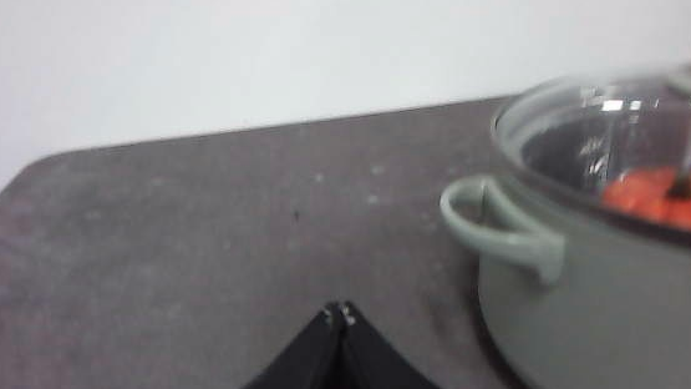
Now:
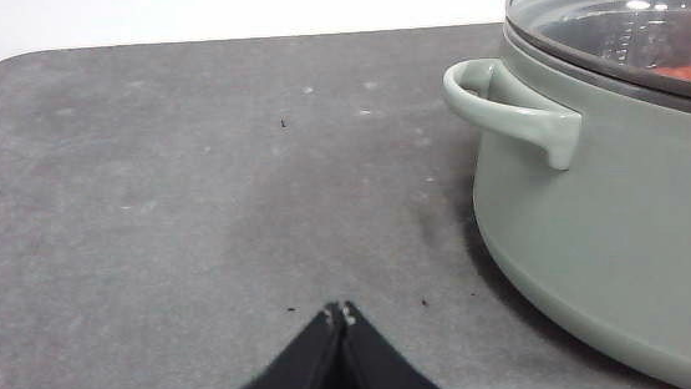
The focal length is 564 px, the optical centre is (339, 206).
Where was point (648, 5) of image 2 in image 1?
[623, 103]
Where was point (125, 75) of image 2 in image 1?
[146, 172]
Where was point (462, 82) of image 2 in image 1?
[457, 202]
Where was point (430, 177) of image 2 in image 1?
[438, 264]
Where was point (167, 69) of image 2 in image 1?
[185, 163]
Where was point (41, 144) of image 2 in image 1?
[73, 249]
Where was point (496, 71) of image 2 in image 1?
[487, 190]
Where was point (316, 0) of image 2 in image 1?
[322, 88]
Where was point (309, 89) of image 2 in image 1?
[319, 177]
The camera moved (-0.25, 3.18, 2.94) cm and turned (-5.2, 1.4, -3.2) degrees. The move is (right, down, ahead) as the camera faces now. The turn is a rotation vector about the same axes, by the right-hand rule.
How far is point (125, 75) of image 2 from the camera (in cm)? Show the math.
In image 1: (146, 172)
Lens distortion: small
With the camera's turn undone = (146, 172) rotated by (5.2, -1.4, 3.2) degrees = (132, 108)
Disparity in y = 108 − 75 = 33 px
Pixels from centre = 108 − 206 = -98 px
Depth = (focal length × move down − pixels from centre × move ahead) / disparity = (564 × 3.18 − (-98) × 2.94) / 33 = (1793.52 − (-288.12)) / 33 = 2081.64 / 33 = 63.1 cm
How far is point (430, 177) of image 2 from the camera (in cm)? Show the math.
In image 1: (438, 264)
Lens distortion: small
With the camera's turn undone = (438, 264) rotated by (5.2, -1.4, 3.2) degrees = (421, 218)
Disparity in y = 218 − 177 = 41 px
Pixels from centre = 218 − 206 = 12 px
Depth = (focal length × move down − pixels from centre × move ahead) / disparity = (564 × 3.18 − 12 × 2.94) / 41 = (1793.52 − 35.28) / 41 = 1758.24 / 41 = 42.9 cm
